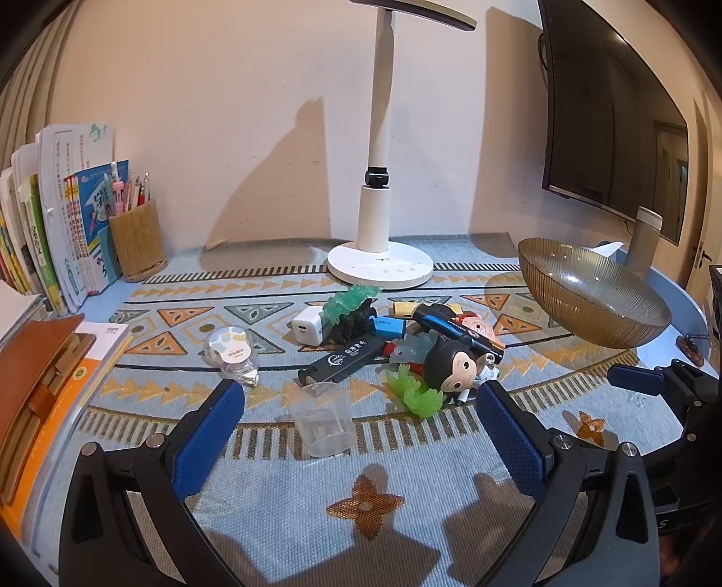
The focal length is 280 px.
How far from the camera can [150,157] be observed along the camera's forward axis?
0.350 metres

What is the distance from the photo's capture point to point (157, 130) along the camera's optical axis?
0.328m

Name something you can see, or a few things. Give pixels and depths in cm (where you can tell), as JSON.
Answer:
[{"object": "monitor", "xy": [618, 113]}, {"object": "clear round tag packet", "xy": [230, 355]}, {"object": "white charger", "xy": [309, 326], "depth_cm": 24.2}, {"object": "clear plastic cup", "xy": [325, 420]}, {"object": "black stick", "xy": [343, 361], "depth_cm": 22.2}, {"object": "white desk lamp", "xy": [381, 258], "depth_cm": 40.8}]

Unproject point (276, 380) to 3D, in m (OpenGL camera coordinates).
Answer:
(-0.067, -0.065, -0.214)

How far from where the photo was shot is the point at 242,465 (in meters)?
0.144

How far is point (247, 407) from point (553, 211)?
0.690 m

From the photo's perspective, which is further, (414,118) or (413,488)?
(414,118)

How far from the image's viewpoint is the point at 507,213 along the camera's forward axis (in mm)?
501

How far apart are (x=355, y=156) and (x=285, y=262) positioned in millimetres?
211

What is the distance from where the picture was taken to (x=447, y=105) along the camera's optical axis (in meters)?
0.382

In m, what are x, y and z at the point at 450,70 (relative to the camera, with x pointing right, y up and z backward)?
(0.165, 0.411, -0.345)

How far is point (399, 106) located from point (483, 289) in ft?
1.083

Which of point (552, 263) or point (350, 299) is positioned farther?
point (552, 263)

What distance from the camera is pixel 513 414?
0.259 ft

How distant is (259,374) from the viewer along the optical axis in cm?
21.9

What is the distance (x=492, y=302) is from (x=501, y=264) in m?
0.160

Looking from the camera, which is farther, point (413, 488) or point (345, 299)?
point (345, 299)

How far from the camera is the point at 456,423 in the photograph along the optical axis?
0.599 ft
